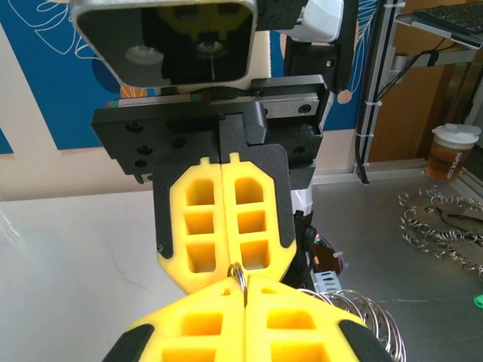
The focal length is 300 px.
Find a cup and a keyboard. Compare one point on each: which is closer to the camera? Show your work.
Cup: at (455, 139), depth ≈ 70.1 cm
Keyboard: at (463, 18), depth ≈ 53.8 cm
Depths: 53.8 < 70.1
Closer: keyboard
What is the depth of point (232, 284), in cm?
8.3
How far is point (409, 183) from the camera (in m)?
0.77
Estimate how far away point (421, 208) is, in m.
0.67
